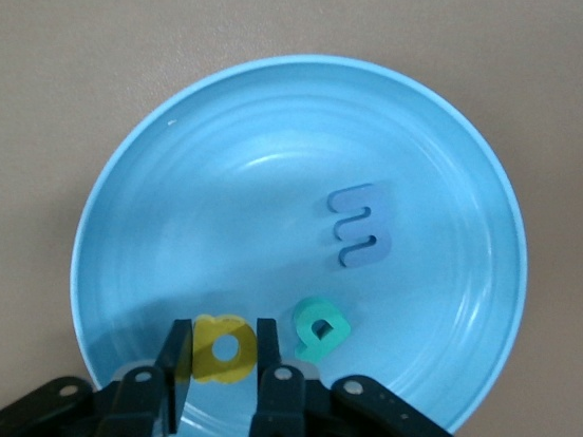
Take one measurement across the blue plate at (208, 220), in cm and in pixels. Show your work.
Physical span: about 19.0 cm
Edges: (87, 204), (526, 261)
Apparent span = sqrt((526 - 87)^2 + (261 - 204)^2) = 443 px
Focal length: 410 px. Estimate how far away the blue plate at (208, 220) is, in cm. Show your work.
Depth = focal length * physical span / apparent span = 410 * 19.0 / 443 = 17.6 cm
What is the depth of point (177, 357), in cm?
13.3
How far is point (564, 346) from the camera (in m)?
0.21
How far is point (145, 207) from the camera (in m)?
0.18
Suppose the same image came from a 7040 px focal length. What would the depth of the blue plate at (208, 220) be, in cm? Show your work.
Depth = focal length * physical span / apparent span = 7040 * 19.0 / 443 = 301.9 cm
